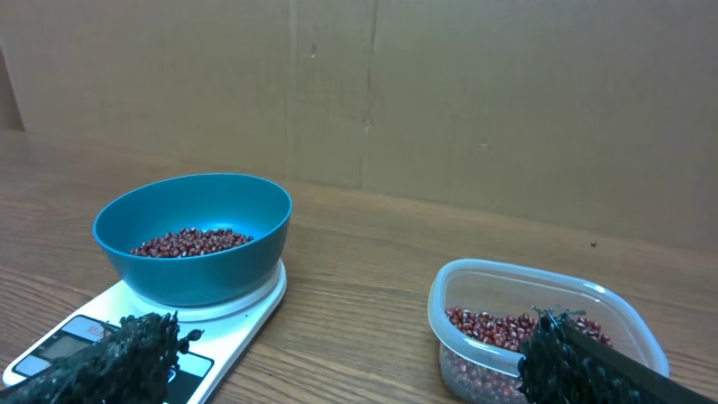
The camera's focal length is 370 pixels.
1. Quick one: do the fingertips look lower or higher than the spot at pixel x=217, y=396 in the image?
Higher
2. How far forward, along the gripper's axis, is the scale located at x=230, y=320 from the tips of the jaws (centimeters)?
Approximately 17.4cm
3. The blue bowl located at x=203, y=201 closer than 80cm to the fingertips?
Yes
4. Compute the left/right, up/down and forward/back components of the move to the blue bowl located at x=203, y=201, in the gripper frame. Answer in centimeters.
Left: 17.3cm, then down: 9.9cm, then forward: 29.7cm
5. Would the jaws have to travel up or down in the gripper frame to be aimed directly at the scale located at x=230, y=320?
Down
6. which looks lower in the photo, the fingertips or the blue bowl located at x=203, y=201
The fingertips
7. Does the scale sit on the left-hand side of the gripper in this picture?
Yes
